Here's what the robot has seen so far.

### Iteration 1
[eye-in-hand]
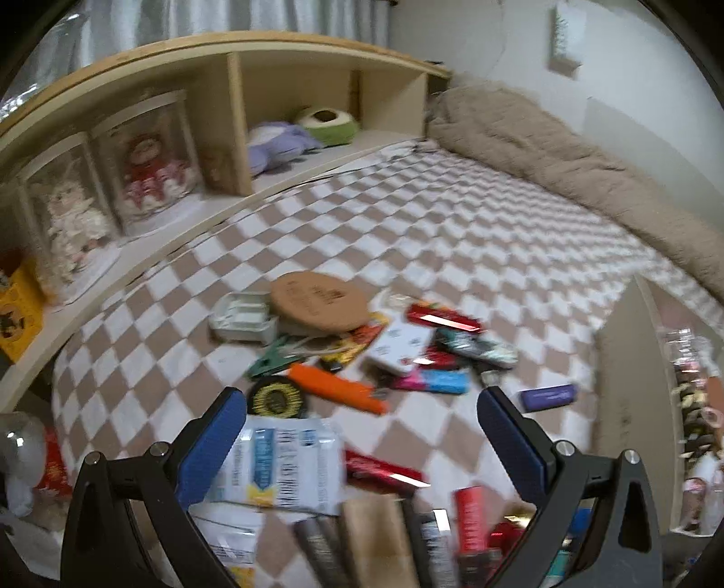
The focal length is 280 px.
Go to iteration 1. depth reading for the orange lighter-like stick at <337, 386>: 8.2 inches

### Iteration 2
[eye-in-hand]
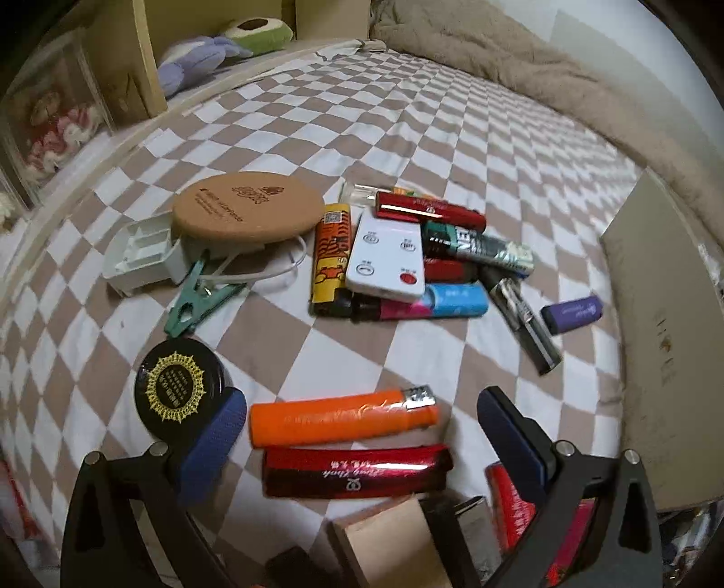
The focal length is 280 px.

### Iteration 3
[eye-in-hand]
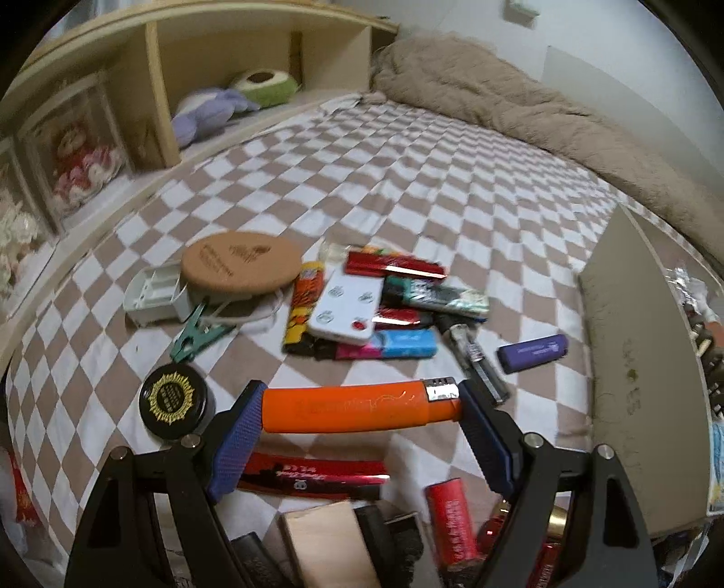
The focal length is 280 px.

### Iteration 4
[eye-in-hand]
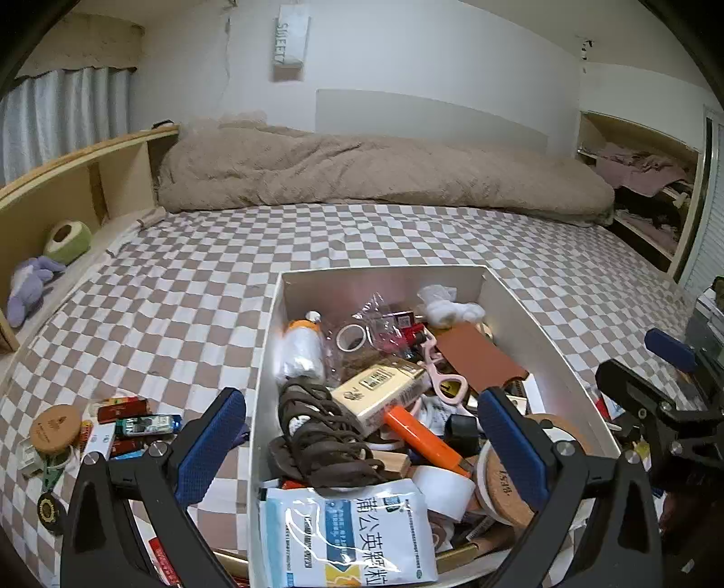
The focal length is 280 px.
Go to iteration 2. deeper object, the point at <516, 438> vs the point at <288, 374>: the point at <288, 374>

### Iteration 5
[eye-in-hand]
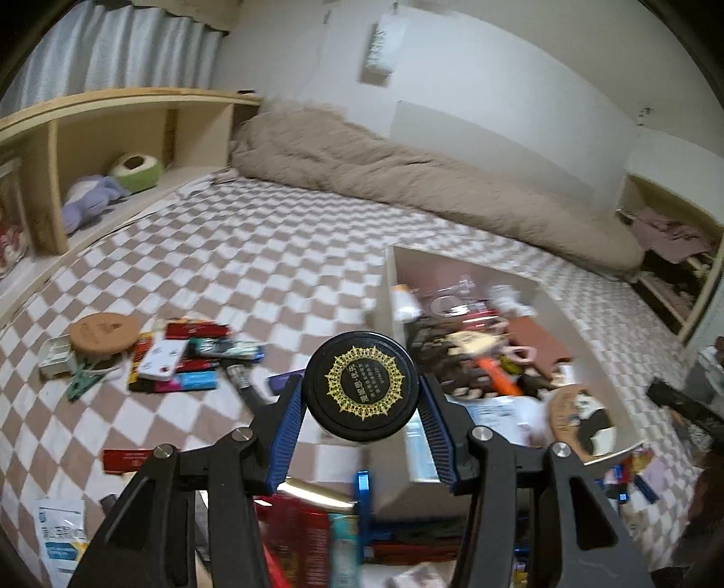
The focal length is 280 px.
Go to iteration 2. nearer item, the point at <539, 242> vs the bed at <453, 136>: the point at <539, 242>
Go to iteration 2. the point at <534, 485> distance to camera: 2.3 inches

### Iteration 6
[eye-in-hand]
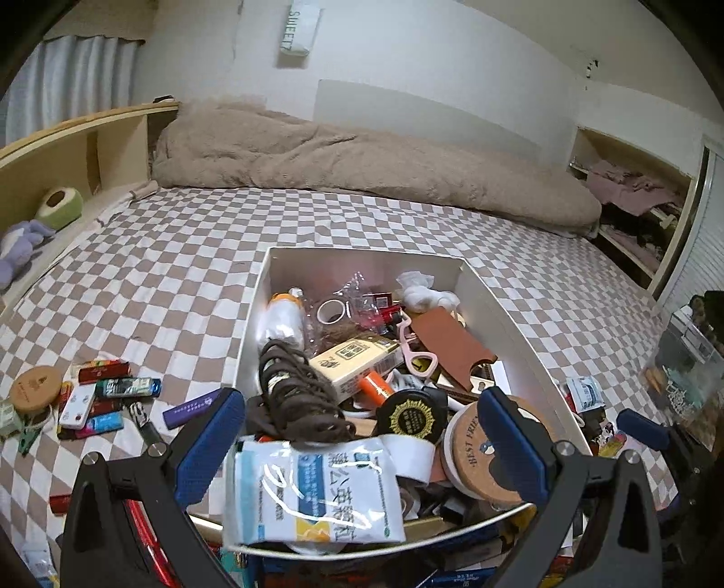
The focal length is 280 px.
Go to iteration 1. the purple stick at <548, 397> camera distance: 8.3 inches
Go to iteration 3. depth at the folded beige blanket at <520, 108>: 22.0 inches
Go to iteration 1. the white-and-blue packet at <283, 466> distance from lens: 6.0 inches
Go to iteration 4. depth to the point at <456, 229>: 28.6 inches
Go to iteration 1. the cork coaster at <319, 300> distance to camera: 9.8 inches
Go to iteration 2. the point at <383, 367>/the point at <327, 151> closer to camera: the point at <383, 367>
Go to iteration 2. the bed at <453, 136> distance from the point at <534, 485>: 13.8 inches
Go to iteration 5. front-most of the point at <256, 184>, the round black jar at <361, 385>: the round black jar at <361, 385>
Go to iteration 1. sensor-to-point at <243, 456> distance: 6.0 inches
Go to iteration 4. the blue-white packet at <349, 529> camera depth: 4.6 inches
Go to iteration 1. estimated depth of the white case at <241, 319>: 9.4 inches
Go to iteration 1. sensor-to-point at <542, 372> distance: 9.5 inches
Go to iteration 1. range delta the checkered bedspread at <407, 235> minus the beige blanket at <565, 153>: -8.2 inches
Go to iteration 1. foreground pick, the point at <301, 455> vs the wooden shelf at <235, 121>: the point at <301, 455>
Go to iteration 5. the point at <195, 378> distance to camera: 9.4 inches
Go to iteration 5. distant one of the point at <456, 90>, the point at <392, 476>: the point at <456, 90>
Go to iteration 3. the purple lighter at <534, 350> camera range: 7.3 inches
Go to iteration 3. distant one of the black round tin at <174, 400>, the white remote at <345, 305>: the white remote
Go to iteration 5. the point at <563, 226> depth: 33.5 inches
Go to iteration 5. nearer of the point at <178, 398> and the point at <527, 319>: the point at <178, 398>
